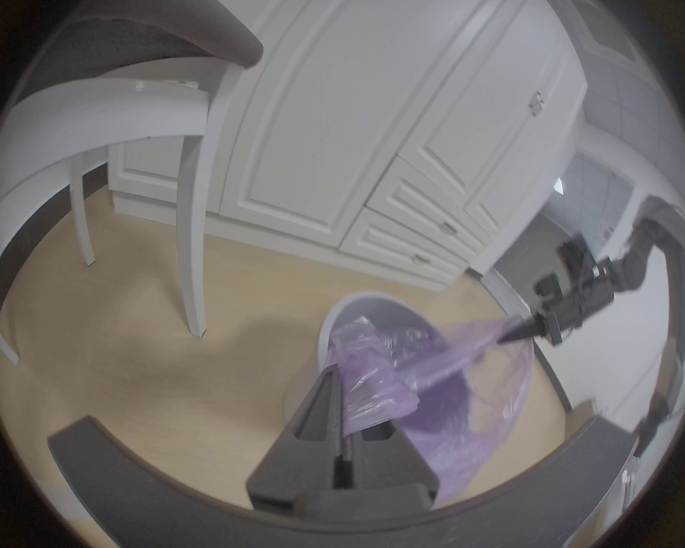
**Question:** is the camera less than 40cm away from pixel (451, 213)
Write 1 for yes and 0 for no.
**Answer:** 0

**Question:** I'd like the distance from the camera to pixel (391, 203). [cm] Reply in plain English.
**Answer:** The distance from the camera to pixel (391, 203) is 56.8cm.

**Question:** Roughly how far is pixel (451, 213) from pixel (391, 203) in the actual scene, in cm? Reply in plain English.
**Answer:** Measured point to point, pixel (451, 213) and pixel (391, 203) are 28.5cm apart.

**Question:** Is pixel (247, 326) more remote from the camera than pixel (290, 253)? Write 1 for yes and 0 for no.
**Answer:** 0

